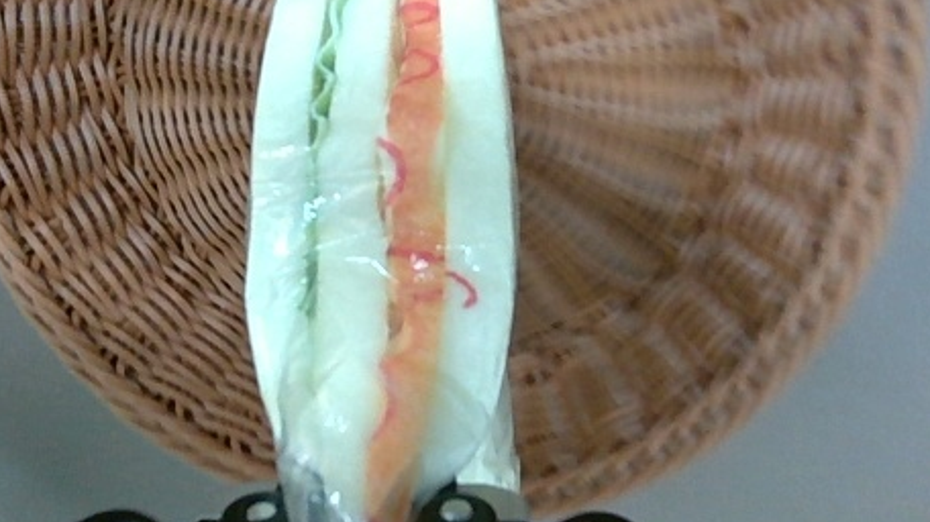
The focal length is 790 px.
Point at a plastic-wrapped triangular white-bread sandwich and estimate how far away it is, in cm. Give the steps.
Location: (384, 221)
Endpoints: (247, 286), (512, 284)
Size in the image = √((512 − 247)² + (286 − 284)²) = 265 px
Actual size ≈ 4.7 cm
Distance from the camera = focal length × actual size / size in the image = 790 × 4.7 / 265 = 14.0 cm
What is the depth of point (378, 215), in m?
0.14
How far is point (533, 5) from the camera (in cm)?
25.7
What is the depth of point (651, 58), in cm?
25.7
